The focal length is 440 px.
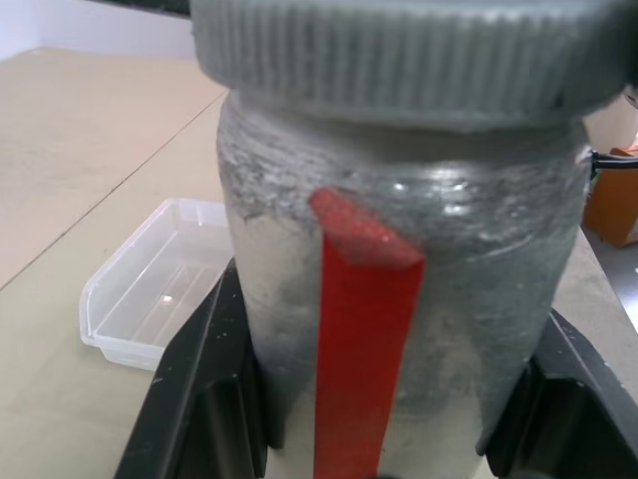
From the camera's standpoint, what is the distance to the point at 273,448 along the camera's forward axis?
7.3 centimetres

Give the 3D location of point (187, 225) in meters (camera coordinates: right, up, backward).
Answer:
(-0.087, 0.010, -0.289)

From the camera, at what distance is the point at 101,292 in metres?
0.230

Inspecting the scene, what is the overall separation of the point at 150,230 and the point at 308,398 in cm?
23.0

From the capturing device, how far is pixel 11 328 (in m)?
0.253

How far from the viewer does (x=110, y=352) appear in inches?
9.01

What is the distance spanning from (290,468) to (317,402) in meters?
0.021

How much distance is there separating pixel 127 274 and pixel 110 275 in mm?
13

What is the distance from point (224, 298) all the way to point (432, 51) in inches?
1.87

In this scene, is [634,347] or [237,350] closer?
[237,350]

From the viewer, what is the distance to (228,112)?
0.060 meters

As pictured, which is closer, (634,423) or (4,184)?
(634,423)

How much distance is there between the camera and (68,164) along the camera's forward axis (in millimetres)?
405

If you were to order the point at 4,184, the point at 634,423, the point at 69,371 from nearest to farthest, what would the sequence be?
1. the point at 634,423
2. the point at 69,371
3. the point at 4,184

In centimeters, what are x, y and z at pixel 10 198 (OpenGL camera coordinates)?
(-25.8, 3.4, -35.7)

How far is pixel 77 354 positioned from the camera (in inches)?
9.41

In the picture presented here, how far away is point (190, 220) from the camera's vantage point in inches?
11.29
